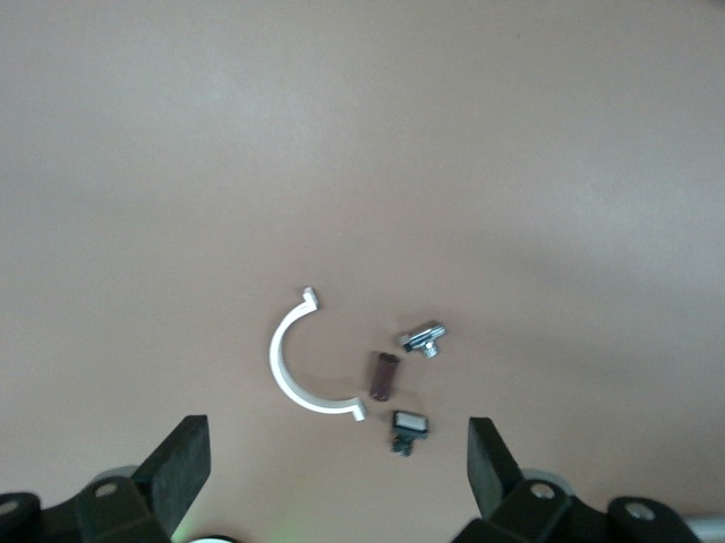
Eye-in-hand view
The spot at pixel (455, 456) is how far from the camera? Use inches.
25.4
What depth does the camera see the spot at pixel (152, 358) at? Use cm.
62.9
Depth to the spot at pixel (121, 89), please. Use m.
0.547
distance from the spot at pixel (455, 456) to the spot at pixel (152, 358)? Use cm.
46.5
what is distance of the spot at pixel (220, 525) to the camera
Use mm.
691
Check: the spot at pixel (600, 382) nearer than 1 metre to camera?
yes
